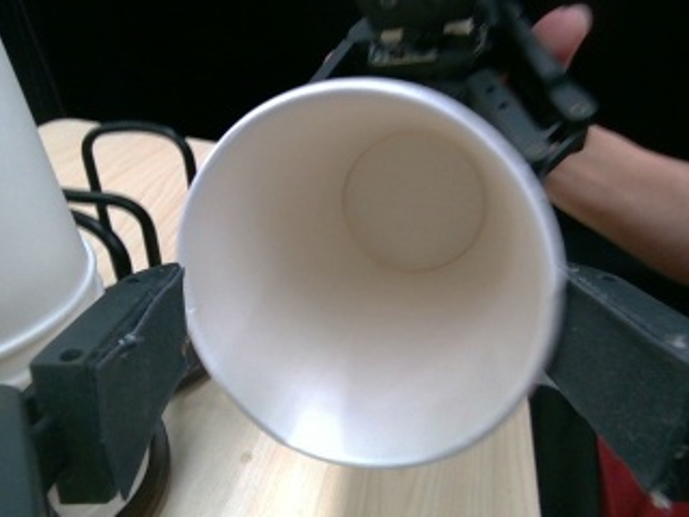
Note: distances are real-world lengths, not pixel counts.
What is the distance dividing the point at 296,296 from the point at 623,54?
3.137 ft

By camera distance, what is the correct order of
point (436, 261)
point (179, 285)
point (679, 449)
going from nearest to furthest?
point (679, 449) < point (179, 285) < point (436, 261)

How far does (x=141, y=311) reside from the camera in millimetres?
76

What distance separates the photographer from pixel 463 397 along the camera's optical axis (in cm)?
11.7

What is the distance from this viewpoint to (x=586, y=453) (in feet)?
1.002

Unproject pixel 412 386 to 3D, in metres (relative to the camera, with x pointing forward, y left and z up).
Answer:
(0.130, -0.018, -0.035)

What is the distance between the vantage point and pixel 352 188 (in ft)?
0.560

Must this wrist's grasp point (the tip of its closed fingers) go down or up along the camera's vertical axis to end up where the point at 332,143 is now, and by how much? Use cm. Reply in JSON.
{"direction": "up", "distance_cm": 4.2}

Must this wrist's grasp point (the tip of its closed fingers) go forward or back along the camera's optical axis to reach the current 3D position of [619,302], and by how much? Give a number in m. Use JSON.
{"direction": "back", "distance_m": 0.038}

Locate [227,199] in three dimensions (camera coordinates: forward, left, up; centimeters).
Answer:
(11.8, 3.0, 1.5)

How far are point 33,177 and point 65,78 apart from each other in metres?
1.311

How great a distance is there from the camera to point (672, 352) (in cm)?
6.4

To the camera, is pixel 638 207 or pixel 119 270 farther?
pixel 638 207

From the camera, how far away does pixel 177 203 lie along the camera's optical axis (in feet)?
1.516

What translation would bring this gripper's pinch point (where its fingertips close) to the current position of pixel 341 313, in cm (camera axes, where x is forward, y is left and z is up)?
(3.9, 0.5, -1.0)

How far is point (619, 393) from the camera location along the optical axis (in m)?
0.074

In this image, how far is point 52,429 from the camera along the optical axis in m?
0.061

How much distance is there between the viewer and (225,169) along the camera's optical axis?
0.111 metres

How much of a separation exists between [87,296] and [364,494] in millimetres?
165

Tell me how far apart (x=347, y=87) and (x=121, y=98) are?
1.260 m

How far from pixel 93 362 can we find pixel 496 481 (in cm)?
24.2

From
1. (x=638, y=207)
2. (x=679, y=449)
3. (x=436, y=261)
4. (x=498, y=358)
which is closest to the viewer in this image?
(x=679, y=449)

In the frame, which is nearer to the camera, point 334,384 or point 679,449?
point 679,449

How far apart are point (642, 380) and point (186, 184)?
19.27 inches

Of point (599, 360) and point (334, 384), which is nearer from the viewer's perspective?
point (599, 360)

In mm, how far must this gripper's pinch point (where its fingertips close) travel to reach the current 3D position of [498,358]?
39

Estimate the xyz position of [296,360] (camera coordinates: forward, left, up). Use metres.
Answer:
(0.134, 0.014, -0.029)
